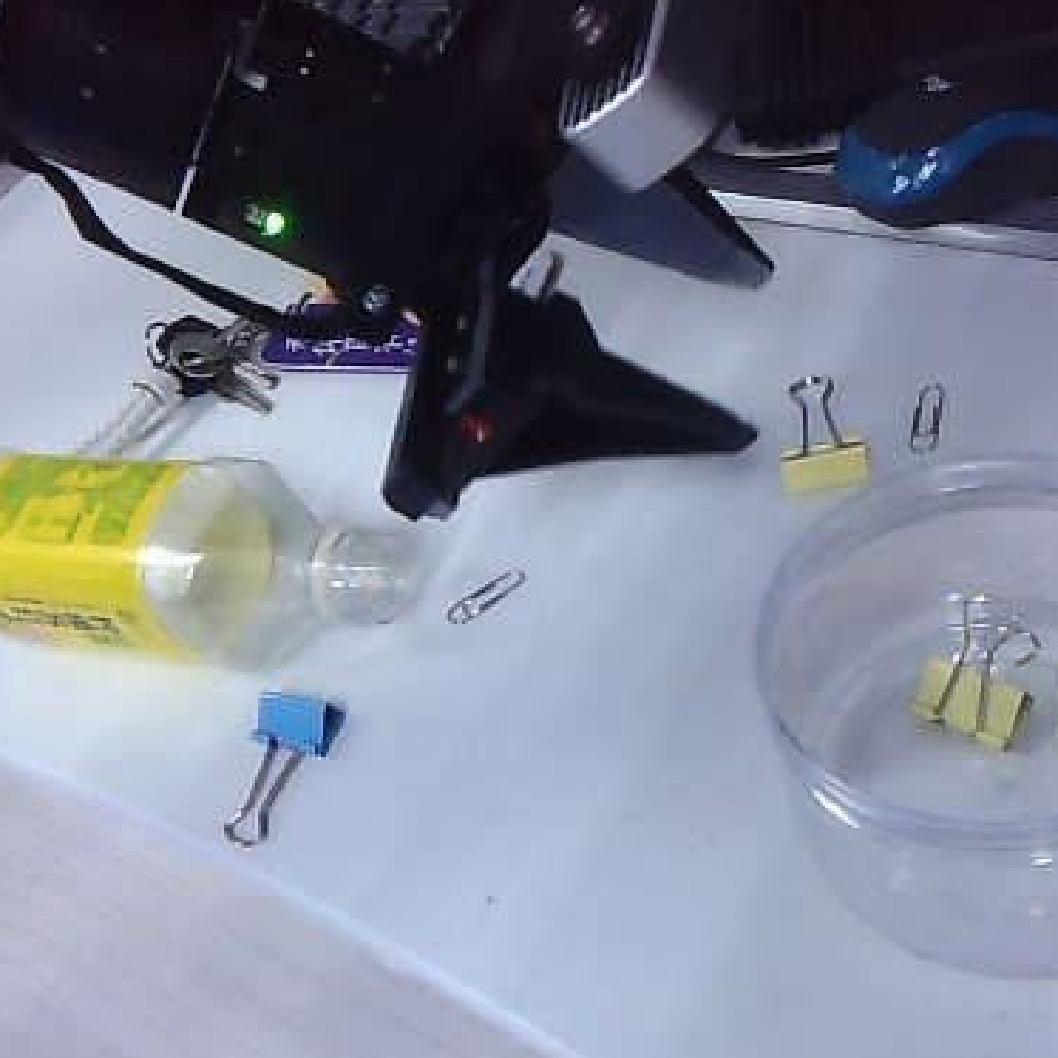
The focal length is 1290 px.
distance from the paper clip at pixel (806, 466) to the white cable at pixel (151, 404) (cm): 26.8
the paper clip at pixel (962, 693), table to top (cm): 1.6
